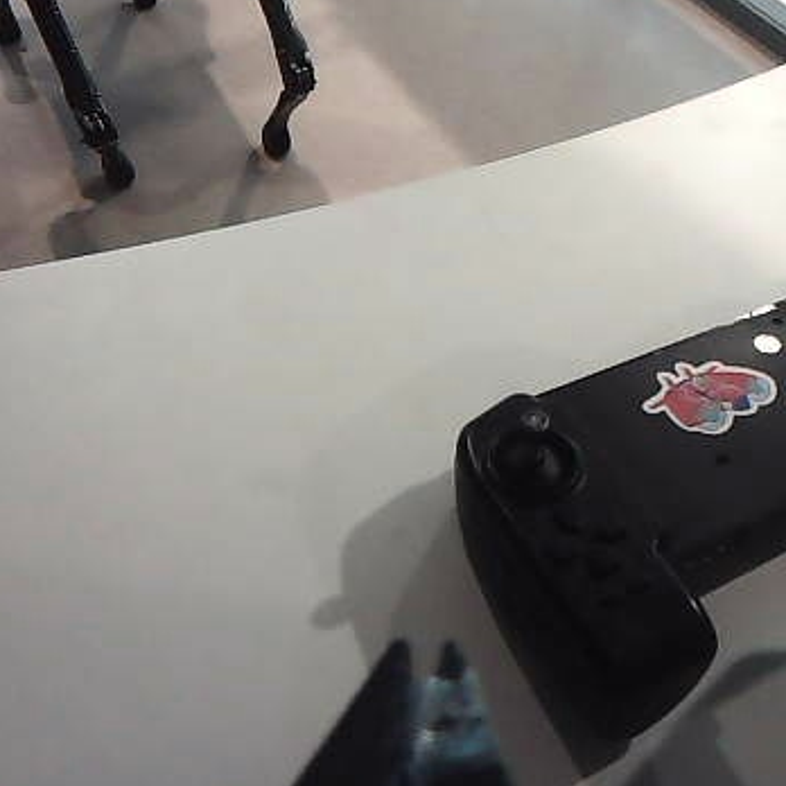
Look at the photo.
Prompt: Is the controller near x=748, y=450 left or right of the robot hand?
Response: Right.

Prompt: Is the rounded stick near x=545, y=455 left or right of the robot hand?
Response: Right.

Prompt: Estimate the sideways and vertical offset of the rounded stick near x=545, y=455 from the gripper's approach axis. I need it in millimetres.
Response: 16 millimetres right and 135 millimetres down.

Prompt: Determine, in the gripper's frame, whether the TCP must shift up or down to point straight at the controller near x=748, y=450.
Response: Down.

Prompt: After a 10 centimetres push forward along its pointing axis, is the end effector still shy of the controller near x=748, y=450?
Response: Yes.

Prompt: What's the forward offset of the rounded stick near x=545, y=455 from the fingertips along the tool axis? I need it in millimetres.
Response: 199 millimetres.

